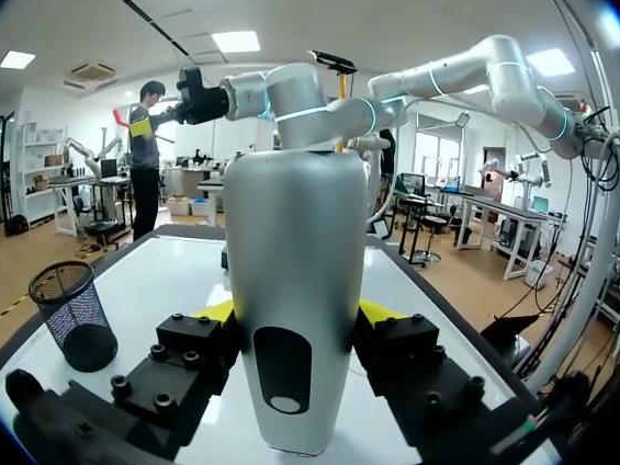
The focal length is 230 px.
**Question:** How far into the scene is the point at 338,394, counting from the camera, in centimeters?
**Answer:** I'd estimate 10.0 cm.

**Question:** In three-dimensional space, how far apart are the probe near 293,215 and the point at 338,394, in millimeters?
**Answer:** My estimate is 98 mm.

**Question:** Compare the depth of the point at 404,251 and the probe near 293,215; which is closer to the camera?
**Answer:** It's the probe near 293,215.

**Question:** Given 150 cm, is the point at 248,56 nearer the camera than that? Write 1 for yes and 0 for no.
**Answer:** 0

